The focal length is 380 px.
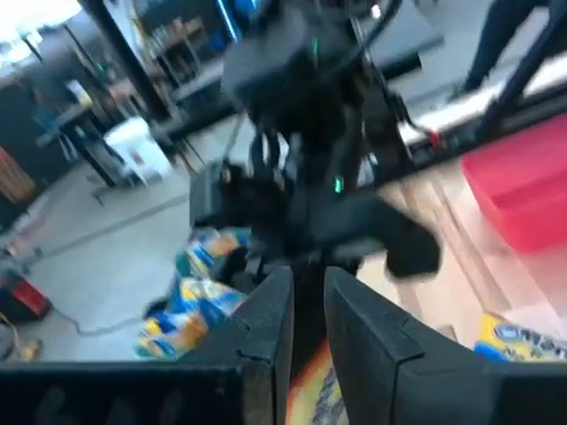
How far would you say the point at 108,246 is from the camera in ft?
10.84

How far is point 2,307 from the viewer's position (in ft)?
9.03

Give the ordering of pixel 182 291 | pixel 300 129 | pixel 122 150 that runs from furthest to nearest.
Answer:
1. pixel 122 150
2. pixel 182 291
3. pixel 300 129

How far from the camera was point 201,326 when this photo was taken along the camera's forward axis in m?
0.41

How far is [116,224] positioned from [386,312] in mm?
3910

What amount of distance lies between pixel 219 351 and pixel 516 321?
1.246 feet

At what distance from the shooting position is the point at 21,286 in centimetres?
278.1

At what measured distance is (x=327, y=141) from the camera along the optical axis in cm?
26.8

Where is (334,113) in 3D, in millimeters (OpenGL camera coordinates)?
(34, 66, -260)

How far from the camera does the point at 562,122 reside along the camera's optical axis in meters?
0.45

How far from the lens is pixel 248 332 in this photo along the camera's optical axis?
6.7 centimetres

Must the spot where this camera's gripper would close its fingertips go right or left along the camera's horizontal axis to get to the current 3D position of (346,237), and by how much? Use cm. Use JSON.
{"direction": "right", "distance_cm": 2.4}

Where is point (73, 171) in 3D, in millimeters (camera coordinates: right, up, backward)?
(-2890, 560, -5173)

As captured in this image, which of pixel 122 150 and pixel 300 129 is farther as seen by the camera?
pixel 122 150

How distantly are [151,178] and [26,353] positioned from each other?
2.06 meters

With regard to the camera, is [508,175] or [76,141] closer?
[508,175]

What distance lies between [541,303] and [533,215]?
3.28 inches

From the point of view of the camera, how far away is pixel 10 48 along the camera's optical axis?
14.096 feet

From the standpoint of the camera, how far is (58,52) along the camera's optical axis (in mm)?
4202

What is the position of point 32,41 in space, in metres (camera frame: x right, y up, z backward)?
(-2.901, 1.971, -4.316)

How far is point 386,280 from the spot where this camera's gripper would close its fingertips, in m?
0.38

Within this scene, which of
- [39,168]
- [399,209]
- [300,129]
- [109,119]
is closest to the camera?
[399,209]

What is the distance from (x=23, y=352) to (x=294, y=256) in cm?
304.1

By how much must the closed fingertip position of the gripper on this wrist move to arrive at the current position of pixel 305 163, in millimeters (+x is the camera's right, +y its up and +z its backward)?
(7, 53, -152)

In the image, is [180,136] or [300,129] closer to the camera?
[300,129]

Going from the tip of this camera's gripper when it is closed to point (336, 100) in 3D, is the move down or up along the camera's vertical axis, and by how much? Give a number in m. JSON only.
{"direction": "up", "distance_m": 0.095}

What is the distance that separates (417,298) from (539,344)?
0.14 metres
